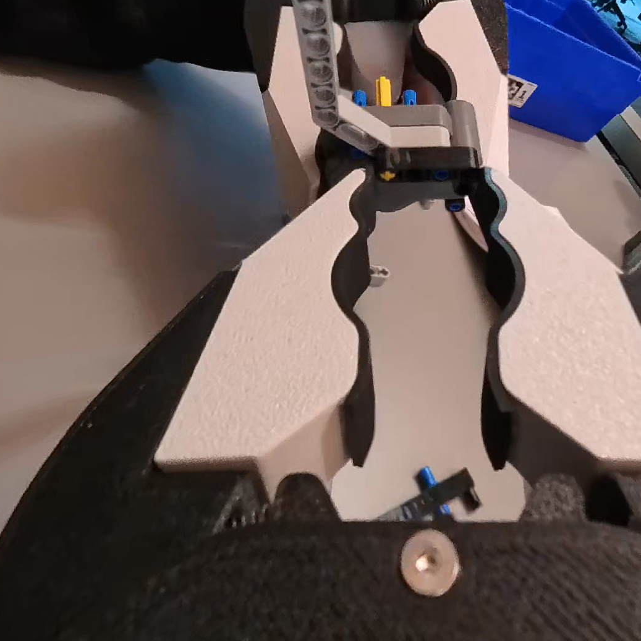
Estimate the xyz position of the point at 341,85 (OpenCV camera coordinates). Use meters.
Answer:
(0.009, -0.107, 0.211)

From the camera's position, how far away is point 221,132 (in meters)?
0.300

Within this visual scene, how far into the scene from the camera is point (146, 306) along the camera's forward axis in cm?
22.9

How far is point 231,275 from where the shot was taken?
9.8 centimetres

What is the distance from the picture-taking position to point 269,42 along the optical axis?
176 millimetres

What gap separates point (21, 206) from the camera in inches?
9.22

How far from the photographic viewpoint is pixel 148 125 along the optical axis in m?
0.283

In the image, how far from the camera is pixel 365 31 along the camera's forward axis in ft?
0.642

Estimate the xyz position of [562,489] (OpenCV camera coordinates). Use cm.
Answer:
(2.9, 1.9, 6.0)

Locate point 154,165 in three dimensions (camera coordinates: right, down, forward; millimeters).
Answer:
(-82, -83, 269)

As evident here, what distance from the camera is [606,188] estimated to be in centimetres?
45.4

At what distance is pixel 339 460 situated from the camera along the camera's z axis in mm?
82
